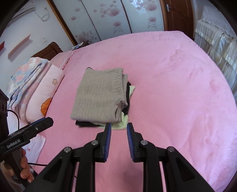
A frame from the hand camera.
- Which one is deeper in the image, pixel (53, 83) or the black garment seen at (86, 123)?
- Pixel (53, 83), by depth.
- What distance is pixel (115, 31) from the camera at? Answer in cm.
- 138.1 cm from the camera.
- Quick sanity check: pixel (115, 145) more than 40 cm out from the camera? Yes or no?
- no
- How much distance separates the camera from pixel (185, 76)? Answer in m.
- The depth is 0.388 m.
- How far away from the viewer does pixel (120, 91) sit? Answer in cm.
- About 38.4 cm.
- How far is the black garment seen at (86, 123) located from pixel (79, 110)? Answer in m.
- My estimate is 0.070 m.
